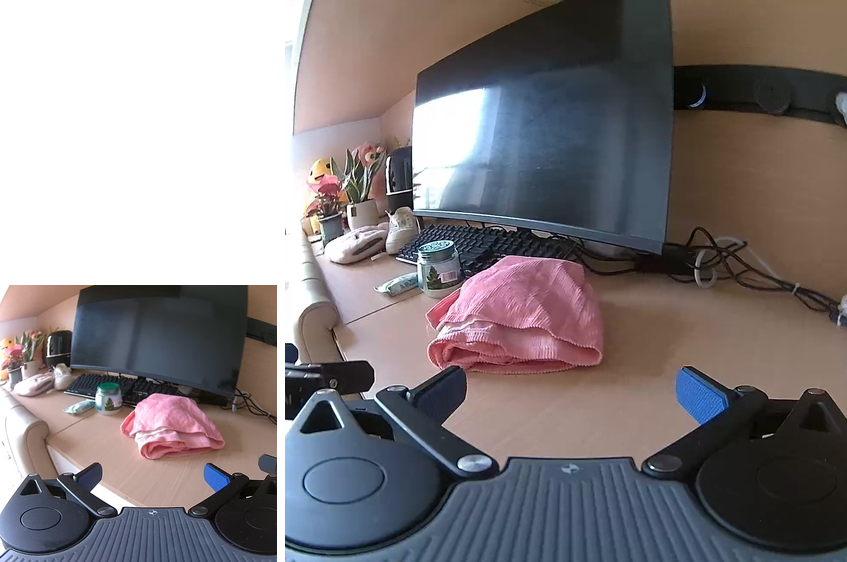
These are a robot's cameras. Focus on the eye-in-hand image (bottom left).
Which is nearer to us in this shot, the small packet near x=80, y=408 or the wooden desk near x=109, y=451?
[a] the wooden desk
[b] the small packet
a
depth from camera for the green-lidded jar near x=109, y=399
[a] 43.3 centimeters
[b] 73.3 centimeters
a
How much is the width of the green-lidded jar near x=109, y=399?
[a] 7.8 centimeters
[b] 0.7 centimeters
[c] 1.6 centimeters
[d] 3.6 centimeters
a
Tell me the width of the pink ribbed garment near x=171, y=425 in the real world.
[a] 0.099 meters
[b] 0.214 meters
b
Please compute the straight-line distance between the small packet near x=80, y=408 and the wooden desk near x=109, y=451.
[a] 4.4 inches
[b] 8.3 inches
b
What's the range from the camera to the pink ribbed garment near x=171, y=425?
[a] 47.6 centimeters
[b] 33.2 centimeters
b
